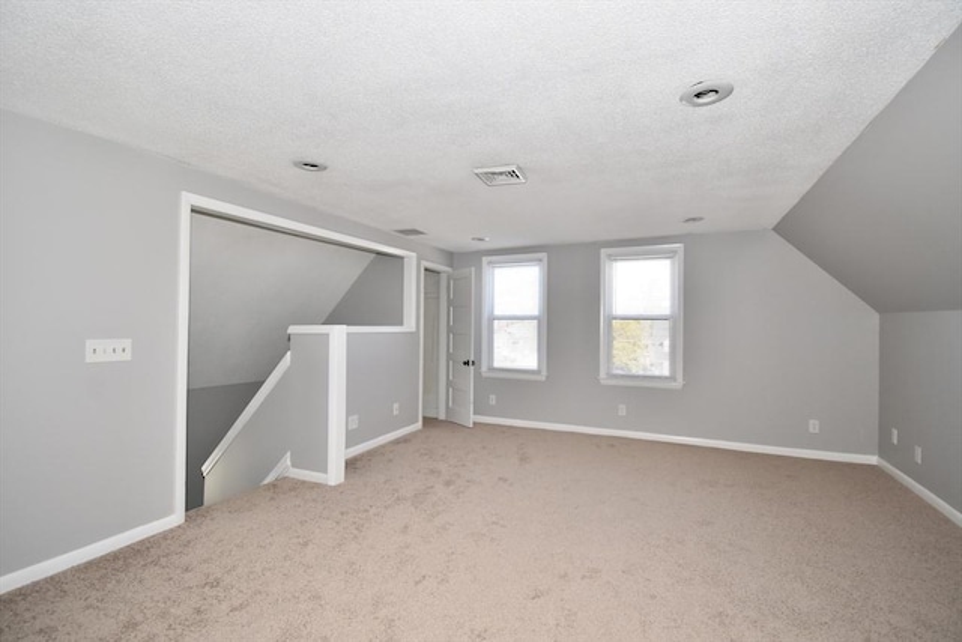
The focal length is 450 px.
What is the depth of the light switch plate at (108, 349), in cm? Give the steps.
Endpoints: (84, 351), (132, 350)
Real size ≈ 27.6 cm
Apparent size = √((132 − 84)² + (351 − 350)²) = 48 px
Distance from the camera = focal length × real size / apparent size = 450 × 27.6 / 48 = 258.8 cm
